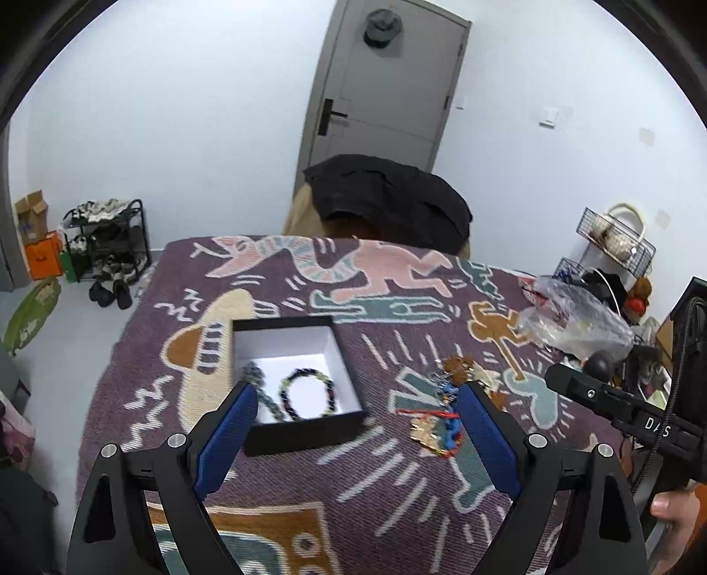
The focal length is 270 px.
The z-distance from the camera to the spot at <143, 311> is 28.0 cm.
Measured from the camera, the spot at <310, 213> is 62.7 cm away.
From the lens, the spot at <265, 450> is about 19.5 cm away.
In this image, the depth of the spot at <363, 208> is roughly 63.4 cm.
Looking through the camera, the spot at <412, 378> is about 31.0 cm away.
The depth of the spot at <467, 297> is 48.7 cm.
From the lens, the spot at <139, 222> is about 126.5 cm away.
